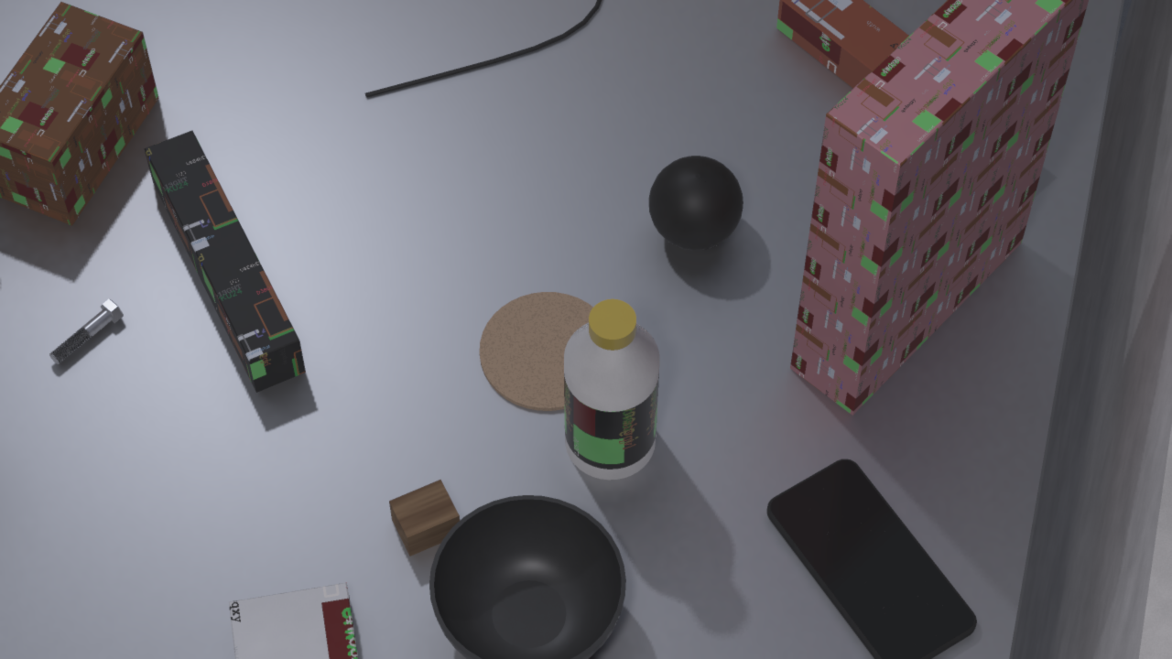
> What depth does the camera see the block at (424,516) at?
Roughly 160 cm.
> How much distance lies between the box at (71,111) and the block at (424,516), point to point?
Roughly 39 cm.
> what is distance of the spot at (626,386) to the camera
Roughly 155 cm.
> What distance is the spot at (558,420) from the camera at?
Roughly 167 cm.
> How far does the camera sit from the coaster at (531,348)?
Roughly 169 cm.
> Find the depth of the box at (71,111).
Roughly 170 cm.
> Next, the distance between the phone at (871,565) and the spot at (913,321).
Roughly 17 cm.
